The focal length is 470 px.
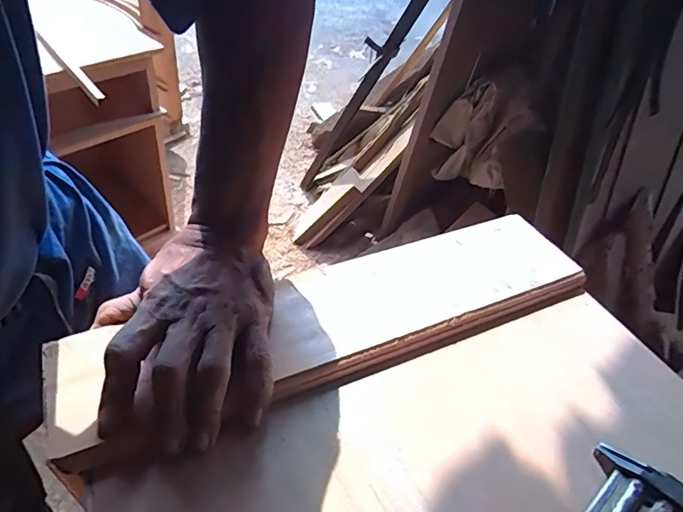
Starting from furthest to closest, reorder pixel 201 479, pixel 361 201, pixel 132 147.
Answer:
pixel 361 201, pixel 132 147, pixel 201 479

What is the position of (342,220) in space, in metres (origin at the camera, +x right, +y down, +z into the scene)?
(0.005, -0.142, 1.852)

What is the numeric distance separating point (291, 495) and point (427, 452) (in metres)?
0.087

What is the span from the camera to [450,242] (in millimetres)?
424

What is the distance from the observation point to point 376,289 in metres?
0.380

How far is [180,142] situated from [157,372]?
2.104 meters

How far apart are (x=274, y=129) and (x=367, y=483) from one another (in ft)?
0.780

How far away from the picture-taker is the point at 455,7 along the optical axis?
1378 millimetres

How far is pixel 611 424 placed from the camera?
319mm

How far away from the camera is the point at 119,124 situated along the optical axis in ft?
4.230

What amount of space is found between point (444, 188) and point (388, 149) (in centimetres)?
23.8

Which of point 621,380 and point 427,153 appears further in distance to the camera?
point 427,153

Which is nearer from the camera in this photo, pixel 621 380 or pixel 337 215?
pixel 621 380

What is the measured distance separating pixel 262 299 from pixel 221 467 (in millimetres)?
110

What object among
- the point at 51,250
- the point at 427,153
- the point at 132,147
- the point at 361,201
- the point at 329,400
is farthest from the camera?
the point at 361,201

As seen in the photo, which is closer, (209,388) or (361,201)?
(209,388)

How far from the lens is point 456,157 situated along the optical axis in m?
1.473

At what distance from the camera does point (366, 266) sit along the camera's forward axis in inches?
15.14

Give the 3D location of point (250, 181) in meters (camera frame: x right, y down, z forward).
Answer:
(-0.066, -0.054, 0.337)

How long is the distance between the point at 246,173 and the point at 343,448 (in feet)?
0.647

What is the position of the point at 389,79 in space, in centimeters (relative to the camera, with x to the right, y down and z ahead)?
(18.5, -68.5, 180.1)

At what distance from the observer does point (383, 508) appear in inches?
10.39

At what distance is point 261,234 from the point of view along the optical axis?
0.346m
